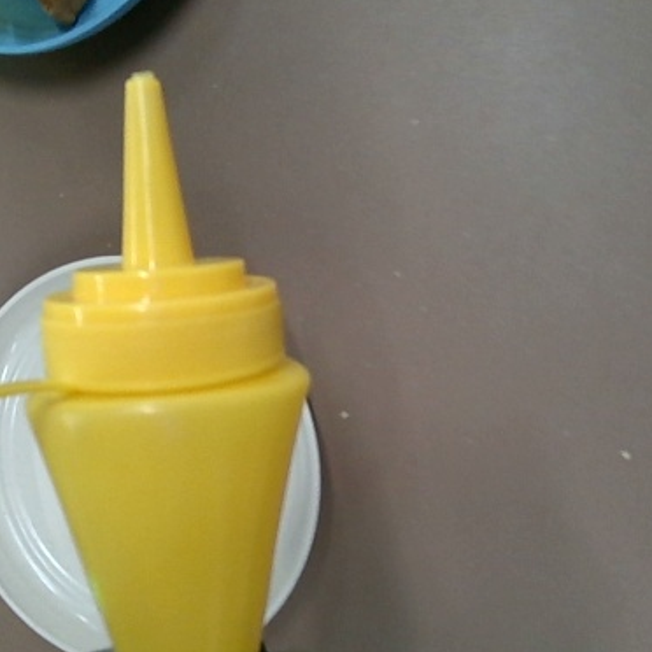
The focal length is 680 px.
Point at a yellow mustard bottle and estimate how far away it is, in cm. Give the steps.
Location: (167, 444)
Endpoints: (28, 411), (289, 458)
Apparent span = √((289 − 28)² + (458 − 411)²) = 265 px
Physical span ≈ 4.1 cm
Depth = focal length × physical span ÷ apparent span = 680 × 4.1 ÷ 265 = 10.5 cm
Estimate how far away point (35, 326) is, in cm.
35.0
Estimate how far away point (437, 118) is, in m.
0.29
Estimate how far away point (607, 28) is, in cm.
26.9
